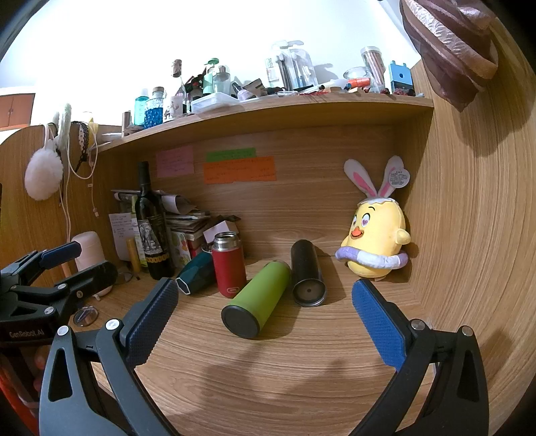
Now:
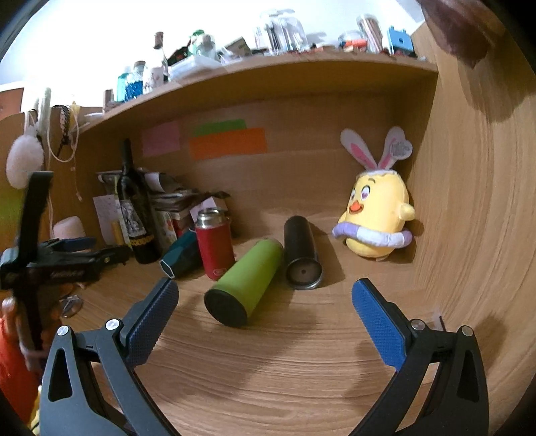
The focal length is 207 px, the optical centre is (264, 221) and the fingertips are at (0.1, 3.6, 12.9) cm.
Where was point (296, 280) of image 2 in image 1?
[303, 298]
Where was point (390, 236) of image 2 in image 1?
[387, 258]
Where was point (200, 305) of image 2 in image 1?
[216, 319]
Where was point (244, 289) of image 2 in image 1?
[256, 305]
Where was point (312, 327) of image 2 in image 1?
[316, 338]
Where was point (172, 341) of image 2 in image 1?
[189, 350]
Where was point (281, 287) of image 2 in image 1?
[289, 304]
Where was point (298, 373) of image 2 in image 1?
[304, 376]
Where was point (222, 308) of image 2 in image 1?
[236, 321]
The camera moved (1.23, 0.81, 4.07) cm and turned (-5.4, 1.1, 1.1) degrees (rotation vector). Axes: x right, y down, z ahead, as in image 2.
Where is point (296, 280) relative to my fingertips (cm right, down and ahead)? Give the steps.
Match in image 1: (303, 298)
Lens distortion: small
With the camera's turn undone = (303, 298) rotated by (5.4, -1.1, -1.1) degrees = (299, 276)
Disparity in y = 276 - 280 = -4 px, too small to triangulate
Depth by eye ≈ 32.6 cm
Right of the camera ≈ 5.3 cm
Down from the camera ≈ 9.5 cm
Offset = (right, down, depth) - fingertips = (5.3, 9.5, 32.6) - (0.1, 3.6, 12.9) = (5.2, 5.9, 19.7) cm
Is that point where the fingertips would close? no
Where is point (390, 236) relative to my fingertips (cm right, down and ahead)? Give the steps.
Match in image 1: (387, 258)
Lens distortion: too large to triangulate
Depth by eye ≈ 29.8 cm
Right of the camera ≈ 21.0 cm
Down from the camera ≈ 2.4 cm
Offset = (right, down, depth) - fingertips = (21.0, 2.4, 29.8) - (0.1, 3.6, 12.9) = (20.9, -1.2, 16.9) cm
Is that point where the fingertips would close? no
